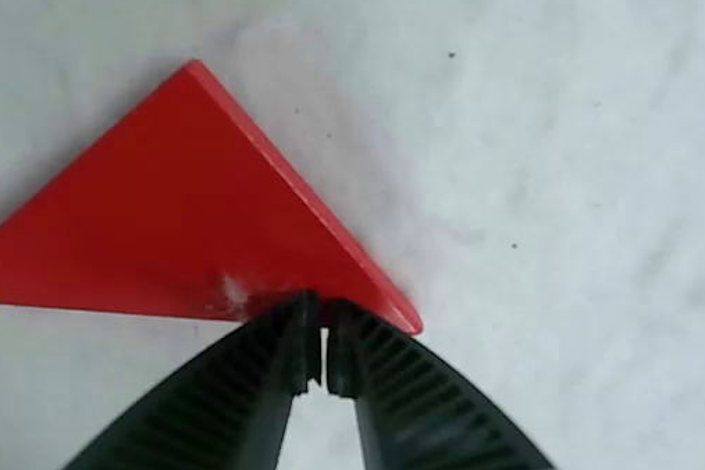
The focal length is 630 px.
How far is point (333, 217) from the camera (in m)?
0.119
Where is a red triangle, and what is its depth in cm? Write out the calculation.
Pixel: (156, 209)
Opposite edges: (174, 316), (192, 61)
Span in the image = sqrt((192 - 174)**2 + (316 - 61)**2) = 256 px
Real span ~ 4.9 cm
Distance = focal length * real span / span in the image = 630 * 4.9 / 256 = 12.1 cm
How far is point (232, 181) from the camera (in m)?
0.111
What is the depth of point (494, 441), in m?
0.087
